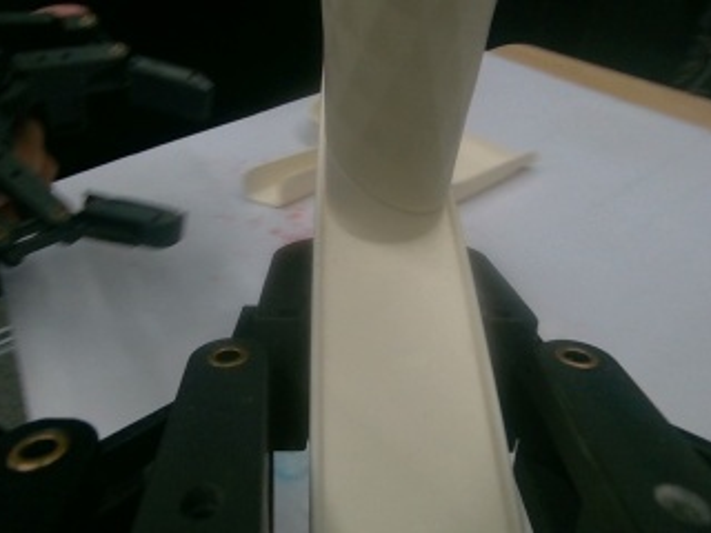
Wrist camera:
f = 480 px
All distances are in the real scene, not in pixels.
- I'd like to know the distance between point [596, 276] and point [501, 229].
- 0.061 metres
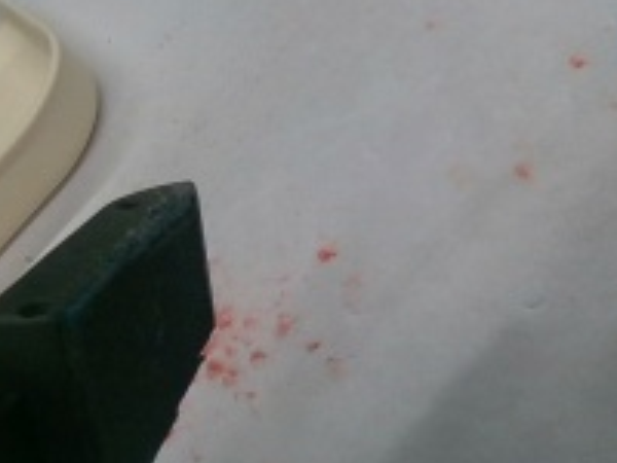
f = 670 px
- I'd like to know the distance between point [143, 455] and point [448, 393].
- 0.056 metres
